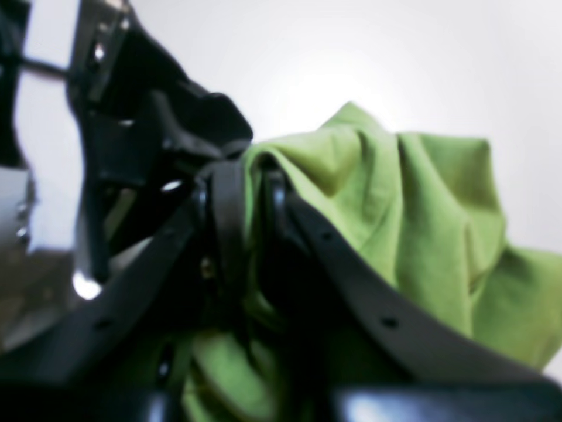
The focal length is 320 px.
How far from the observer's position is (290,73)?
0.218m

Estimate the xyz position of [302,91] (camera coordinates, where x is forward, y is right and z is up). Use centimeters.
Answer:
(21.5, 1.4, 7.9)

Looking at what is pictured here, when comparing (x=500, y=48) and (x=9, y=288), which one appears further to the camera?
(x=500, y=48)

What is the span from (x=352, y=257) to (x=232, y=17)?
223 mm

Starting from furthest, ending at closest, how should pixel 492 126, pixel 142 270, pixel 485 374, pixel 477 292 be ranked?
pixel 492 126 > pixel 477 292 > pixel 142 270 > pixel 485 374

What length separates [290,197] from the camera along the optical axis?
102mm

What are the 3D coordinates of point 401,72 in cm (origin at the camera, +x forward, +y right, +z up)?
(22.4, 8.0, 9.3)

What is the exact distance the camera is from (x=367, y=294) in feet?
0.212

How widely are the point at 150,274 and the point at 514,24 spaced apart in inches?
11.72

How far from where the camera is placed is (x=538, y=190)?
0.664 feet

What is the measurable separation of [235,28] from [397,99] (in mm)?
123

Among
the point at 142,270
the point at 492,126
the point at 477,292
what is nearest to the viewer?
the point at 142,270

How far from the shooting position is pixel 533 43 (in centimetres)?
23.8

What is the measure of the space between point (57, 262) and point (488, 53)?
308 millimetres

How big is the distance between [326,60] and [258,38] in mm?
50

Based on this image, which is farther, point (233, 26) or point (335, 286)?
point (233, 26)

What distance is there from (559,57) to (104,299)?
0.308 metres

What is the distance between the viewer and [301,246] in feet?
0.275

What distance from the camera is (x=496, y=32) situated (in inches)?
9.39

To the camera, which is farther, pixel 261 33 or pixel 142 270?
pixel 261 33

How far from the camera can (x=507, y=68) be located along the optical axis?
0.752 feet

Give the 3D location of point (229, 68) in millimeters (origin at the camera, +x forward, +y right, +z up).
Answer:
(217, -36, 97)

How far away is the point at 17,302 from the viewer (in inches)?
6.44
